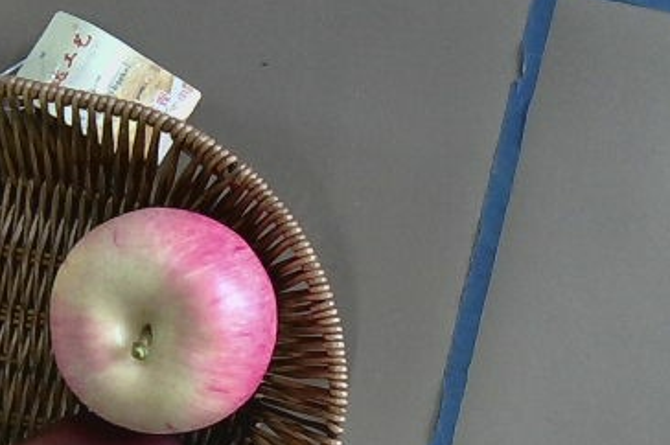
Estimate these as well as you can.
From the viewpoint of this photo, the apple at (164, 302) is 28 cm away.
The true width of the apple at (164, 302) is 8 cm.
The basket sits 34 cm from the camera.
